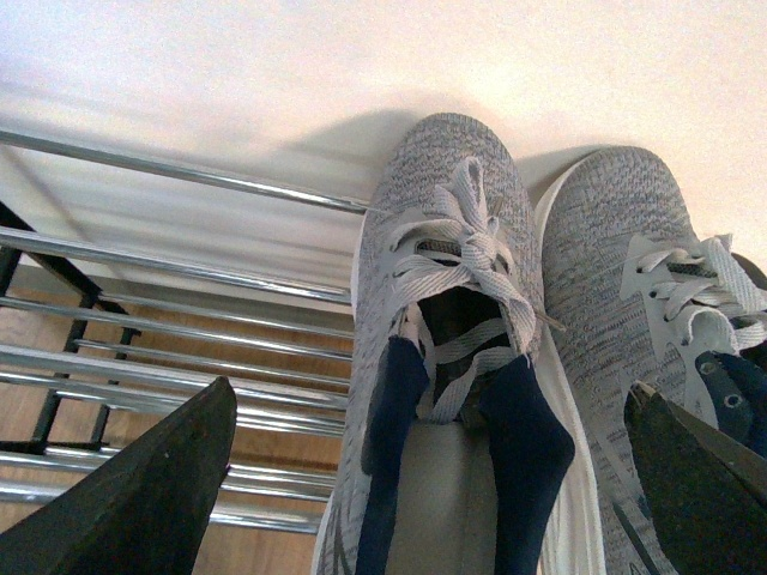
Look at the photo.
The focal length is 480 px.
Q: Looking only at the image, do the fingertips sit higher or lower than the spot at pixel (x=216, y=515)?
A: higher
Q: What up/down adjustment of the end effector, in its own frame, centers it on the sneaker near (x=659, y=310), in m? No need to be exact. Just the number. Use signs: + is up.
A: -0.04
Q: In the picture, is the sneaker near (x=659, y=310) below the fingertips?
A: no
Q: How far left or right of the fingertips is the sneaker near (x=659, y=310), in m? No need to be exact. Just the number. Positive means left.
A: -0.11
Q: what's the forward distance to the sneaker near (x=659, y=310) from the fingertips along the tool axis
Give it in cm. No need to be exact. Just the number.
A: 9
